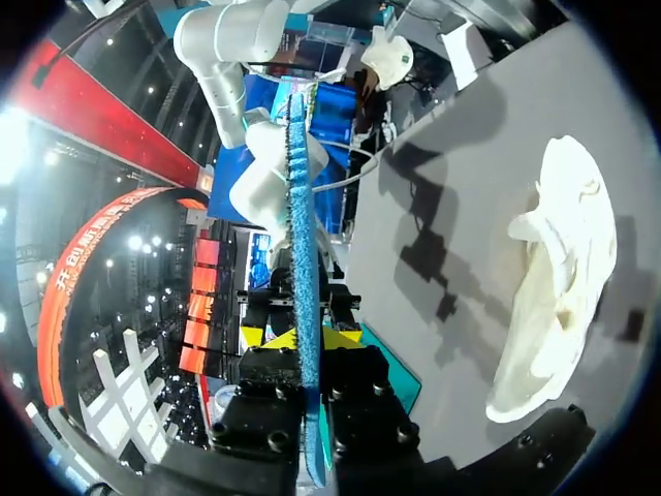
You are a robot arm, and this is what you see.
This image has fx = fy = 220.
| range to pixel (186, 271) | 614.2 cm |
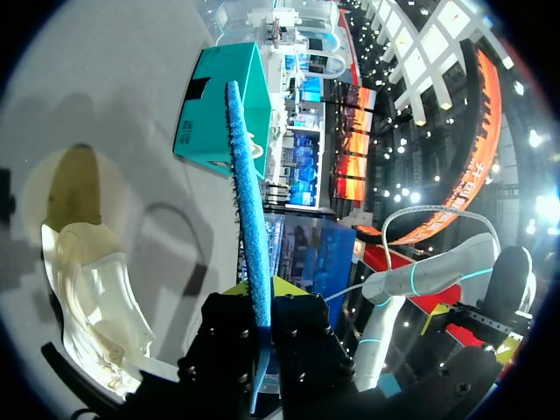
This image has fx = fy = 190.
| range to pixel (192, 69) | 30.9 cm |
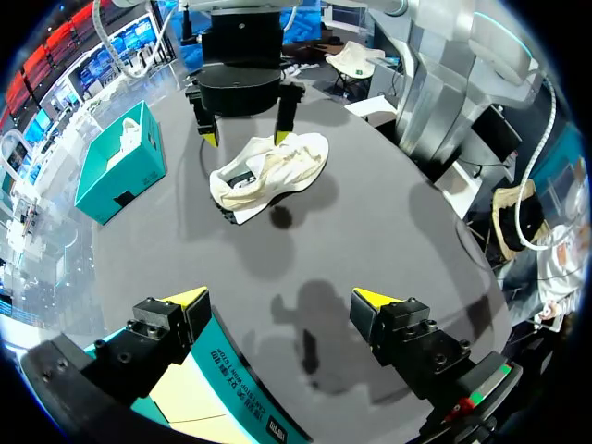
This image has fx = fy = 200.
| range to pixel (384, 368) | 26.4 cm |
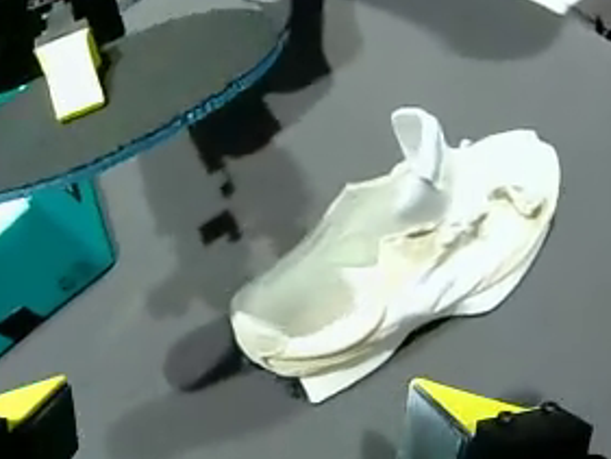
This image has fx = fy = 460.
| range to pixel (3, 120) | 17.0 cm |
